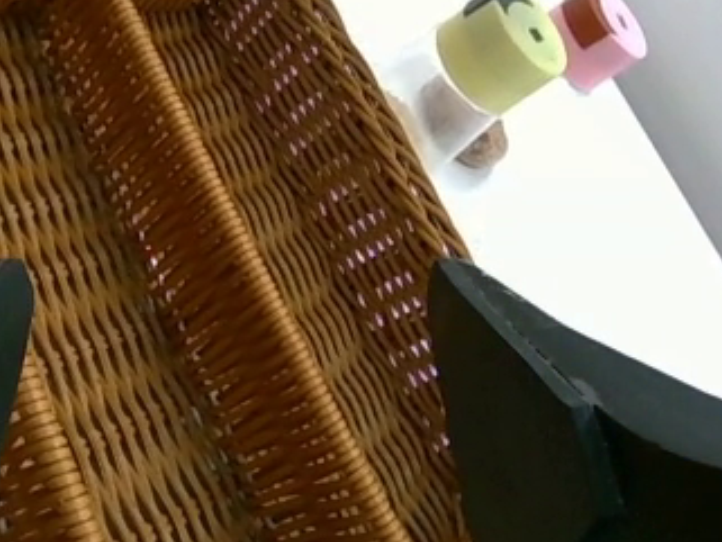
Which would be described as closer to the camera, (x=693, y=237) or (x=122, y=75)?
(x=122, y=75)

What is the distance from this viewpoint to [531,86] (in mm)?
367

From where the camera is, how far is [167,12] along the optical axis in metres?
0.36

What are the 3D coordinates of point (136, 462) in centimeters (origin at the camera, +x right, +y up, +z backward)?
(-7.0, -5.9, -27.0)

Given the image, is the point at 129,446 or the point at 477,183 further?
the point at 477,183

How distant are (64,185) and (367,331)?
13.6 centimetres

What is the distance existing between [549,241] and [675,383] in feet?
1.44

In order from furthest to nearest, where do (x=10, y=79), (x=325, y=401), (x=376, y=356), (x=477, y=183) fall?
(x=477, y=183), (x=376, y=356), (x=10, y=79), (x=325, y=401)

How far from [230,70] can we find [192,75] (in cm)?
2.0

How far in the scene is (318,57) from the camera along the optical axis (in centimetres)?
34.5

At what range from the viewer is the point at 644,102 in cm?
75.7

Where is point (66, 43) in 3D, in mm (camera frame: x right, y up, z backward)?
(-104, 80, -296)

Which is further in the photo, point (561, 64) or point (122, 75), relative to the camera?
point (561, 64)

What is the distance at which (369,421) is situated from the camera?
342 millimetres

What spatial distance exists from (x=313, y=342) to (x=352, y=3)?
23.0 centimetres

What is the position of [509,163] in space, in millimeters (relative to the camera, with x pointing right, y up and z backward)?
(87, 65, -534)

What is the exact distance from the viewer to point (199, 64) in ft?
1.18

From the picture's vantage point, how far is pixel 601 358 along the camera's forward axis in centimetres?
10.2

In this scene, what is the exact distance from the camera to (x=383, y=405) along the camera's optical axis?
35.1cm

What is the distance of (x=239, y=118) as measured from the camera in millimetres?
362

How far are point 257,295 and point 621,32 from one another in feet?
0.88

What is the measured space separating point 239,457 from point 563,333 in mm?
198

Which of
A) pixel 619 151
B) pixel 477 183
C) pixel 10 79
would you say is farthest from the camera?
pixel 619 151
